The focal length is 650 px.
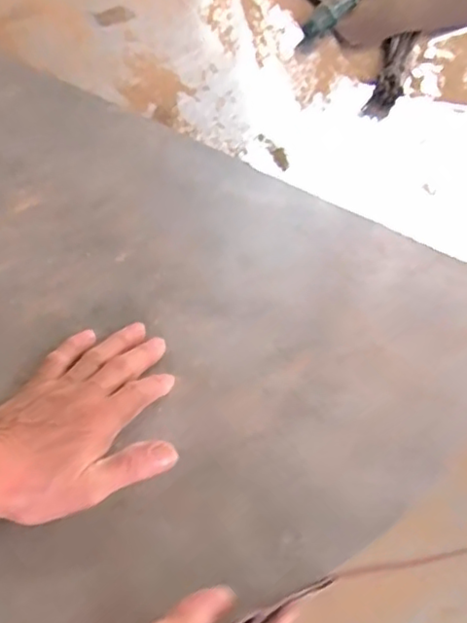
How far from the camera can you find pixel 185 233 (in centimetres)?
56.2

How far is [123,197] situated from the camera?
0.567 meters

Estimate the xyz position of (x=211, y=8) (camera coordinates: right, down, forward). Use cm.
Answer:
(-2.7, -36.2, 80.3)

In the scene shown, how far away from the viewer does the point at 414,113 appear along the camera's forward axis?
0.806 metres

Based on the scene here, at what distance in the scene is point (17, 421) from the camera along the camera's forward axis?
1.367 feet

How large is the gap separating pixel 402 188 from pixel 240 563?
0.474 m

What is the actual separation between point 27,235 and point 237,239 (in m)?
0.179

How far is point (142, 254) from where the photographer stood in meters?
0.546

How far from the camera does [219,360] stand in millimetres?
515

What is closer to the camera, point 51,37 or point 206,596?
point 206,596

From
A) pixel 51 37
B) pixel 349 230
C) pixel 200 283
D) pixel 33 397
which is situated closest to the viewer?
pixel 33 397

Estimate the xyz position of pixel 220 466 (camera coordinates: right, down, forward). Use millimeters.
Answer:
(-10, 115, 473)

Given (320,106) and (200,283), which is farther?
(320,106)

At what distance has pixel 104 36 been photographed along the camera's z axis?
74.7cm

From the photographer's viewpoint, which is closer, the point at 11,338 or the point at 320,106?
the point at 11,338

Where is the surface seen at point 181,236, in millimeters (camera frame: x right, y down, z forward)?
(-45, -64, 559)

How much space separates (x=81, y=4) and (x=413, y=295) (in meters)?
0.510

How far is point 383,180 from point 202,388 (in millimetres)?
380

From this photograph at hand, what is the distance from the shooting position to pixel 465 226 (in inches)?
29.18

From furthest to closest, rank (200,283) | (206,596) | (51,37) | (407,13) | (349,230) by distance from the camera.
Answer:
(407,13)
(51,37)
(349,230)
(200,283)
(206,596)

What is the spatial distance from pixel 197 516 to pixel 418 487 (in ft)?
0.569

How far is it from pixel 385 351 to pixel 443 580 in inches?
43.30

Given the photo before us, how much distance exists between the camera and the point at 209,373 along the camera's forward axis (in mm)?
507
